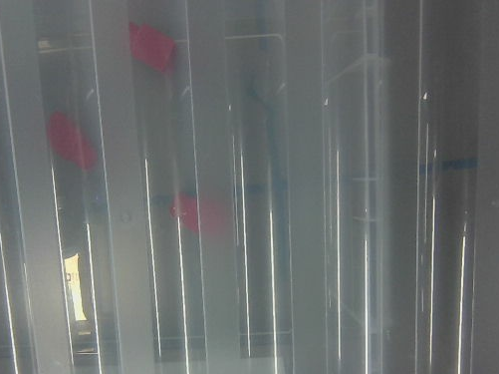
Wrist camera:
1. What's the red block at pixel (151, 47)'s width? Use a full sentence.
The breadth of the red block at pixel (151, 47) is about 0.030 meters.
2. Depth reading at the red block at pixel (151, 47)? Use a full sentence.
The estimated depth of the red block at pixel (151, 47) from the camera is 0.300 meters.
